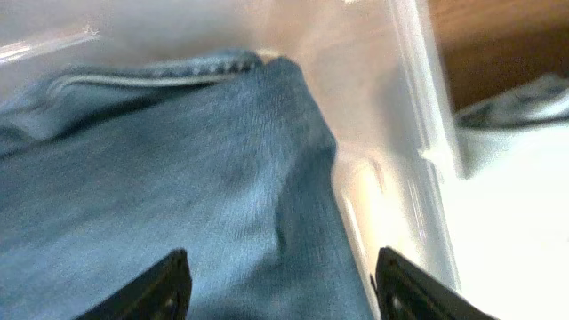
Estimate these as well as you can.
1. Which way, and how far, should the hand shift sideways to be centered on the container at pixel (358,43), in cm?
right by 5.5 centimetres
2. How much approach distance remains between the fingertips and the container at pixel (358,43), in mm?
161 millimetres
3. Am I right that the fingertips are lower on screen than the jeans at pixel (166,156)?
yes
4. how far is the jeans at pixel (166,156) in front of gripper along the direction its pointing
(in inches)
1.9 inches
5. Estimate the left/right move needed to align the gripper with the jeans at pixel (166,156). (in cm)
left by 5.4 centimetres
